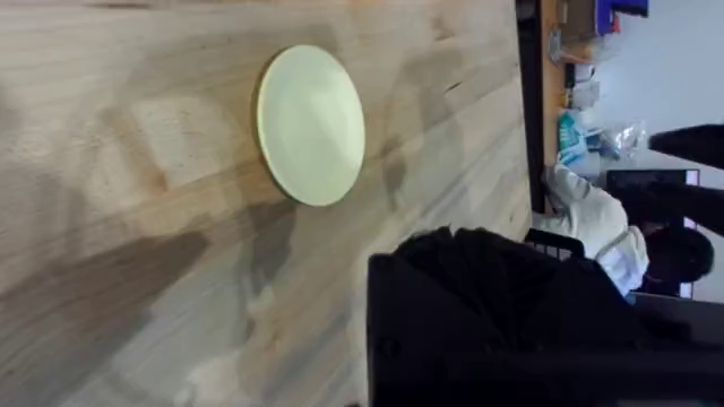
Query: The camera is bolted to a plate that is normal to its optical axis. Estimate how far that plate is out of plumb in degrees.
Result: 35 degrees
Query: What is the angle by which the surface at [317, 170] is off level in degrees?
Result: 3 degrees
